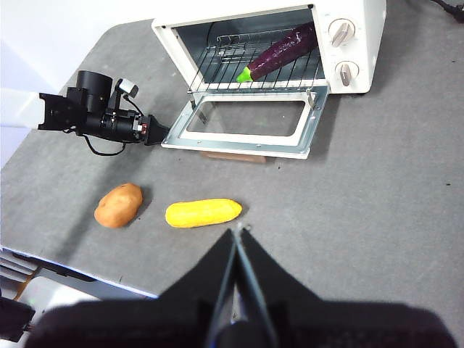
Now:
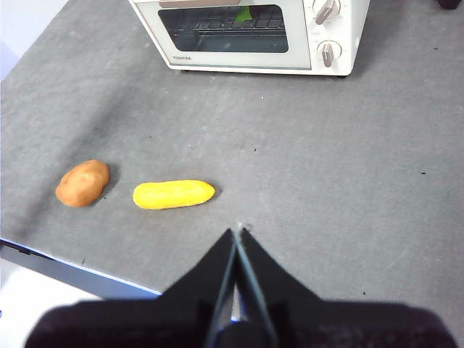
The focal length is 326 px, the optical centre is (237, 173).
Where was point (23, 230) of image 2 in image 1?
[64, 251]
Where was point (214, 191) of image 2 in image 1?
[241, 208]
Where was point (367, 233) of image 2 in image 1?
[395, 246]
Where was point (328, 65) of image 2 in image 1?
[347, 84]
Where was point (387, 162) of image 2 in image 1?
[411, 175]
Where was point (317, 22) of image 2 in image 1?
[334, 45]
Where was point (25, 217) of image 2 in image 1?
[66, 238]
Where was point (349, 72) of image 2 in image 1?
[367, 90]
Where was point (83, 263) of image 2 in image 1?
[120, 281]
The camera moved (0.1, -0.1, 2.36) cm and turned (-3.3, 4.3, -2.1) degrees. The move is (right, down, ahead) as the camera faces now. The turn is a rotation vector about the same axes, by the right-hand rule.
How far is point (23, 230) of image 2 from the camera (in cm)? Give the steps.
Match in image 1: (64, 251)
Lens distortion: small
Corrected for the turn = (64, 251) rotated by (3.3, -4.3, 2.1) degrees = (31, 227)
Parallax in x = 31 − 23 = 8 px, too small to triangulate
Depth by eye ≈ 59.4 cm
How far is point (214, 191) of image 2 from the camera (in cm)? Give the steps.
Match in image 1: (241, 208)
Lens distortion: small
Corrected for the turn = (241, 208) rotated by (3.3, -4.3, 2.1) degrees = (216, 189)
Parallax in x = 216 − 214 = 2 px, too small to triangulate
Depth by eye ≈ 50.6 cm
